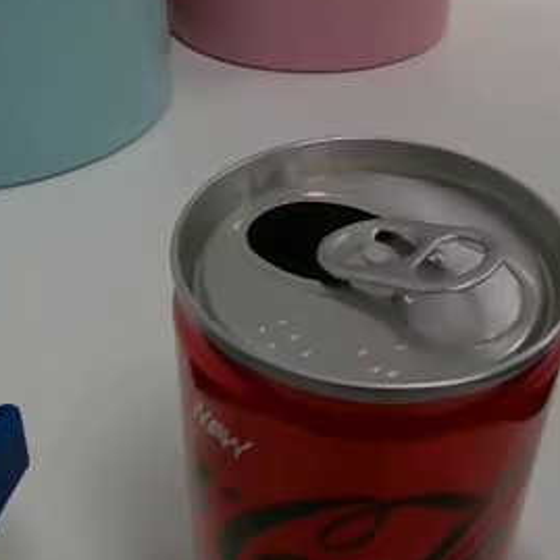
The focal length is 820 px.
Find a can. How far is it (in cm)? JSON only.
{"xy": [367, 388], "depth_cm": 8.9}
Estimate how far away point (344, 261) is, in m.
0.11
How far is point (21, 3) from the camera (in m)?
0.26
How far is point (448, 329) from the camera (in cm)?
9.6
